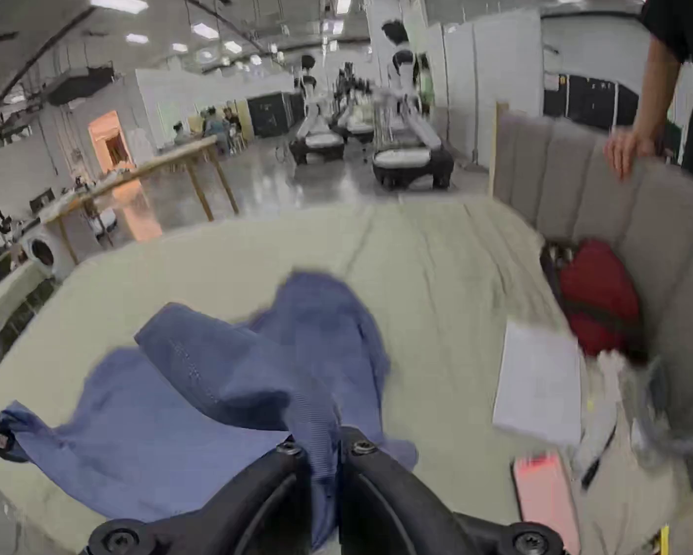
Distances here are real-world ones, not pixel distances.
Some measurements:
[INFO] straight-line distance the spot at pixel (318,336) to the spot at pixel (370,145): 450 centimeters
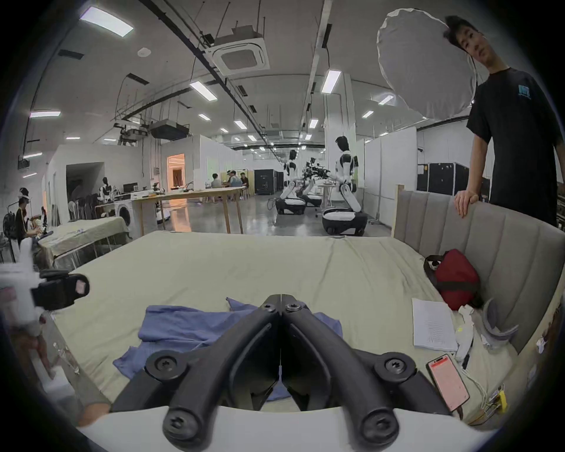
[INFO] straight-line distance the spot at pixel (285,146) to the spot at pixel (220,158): 315 centimeters
